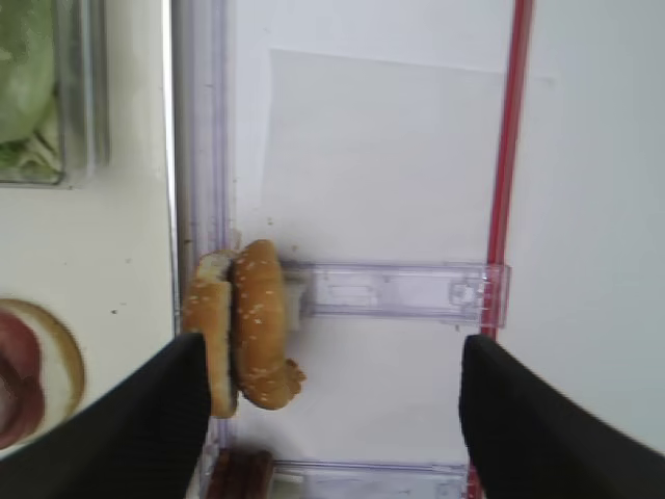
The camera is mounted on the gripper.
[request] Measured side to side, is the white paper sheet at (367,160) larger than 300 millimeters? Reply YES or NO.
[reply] NO
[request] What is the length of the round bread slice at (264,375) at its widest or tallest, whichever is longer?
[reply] ~79 millimeters
